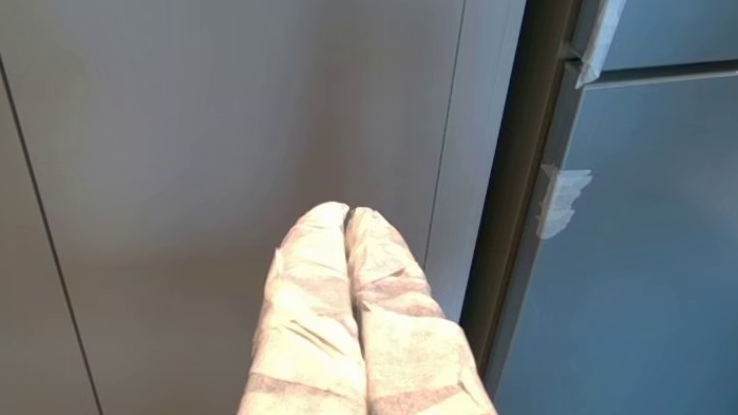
### So how far is the spot at (643, 98) from the spot at (561, 80), in centimetres?
I get 8.3 cm.

### So how far is the spot at (460, 93) from the spot at (648, 197), in centimetres?
I get 25.7 cm.

### So how far is the spot at (538, 402) from the spot at (719, 196), in centimetres?
I get 38.4 cm.

### Distance from camera: which is greater, the spot at (538, 402) or the spot at (460, 93)?
My answer is the spot at (538, 402).

### Find the depth of the spot at (561, 80). Measure in centimetres.
The depth is 77.6 cm.

